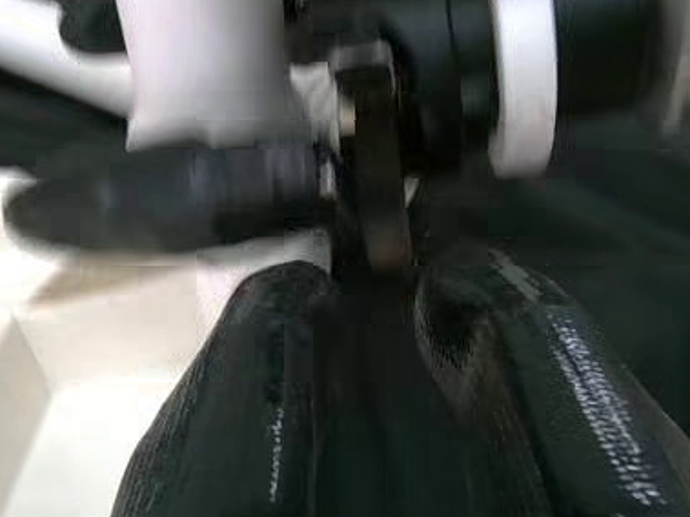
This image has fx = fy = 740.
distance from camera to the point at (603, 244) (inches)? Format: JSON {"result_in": 9.9}
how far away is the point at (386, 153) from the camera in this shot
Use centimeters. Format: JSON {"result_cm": 13.0}
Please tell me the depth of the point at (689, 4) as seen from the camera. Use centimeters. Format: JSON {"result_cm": 13.2}
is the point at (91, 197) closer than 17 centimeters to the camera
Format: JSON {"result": true}
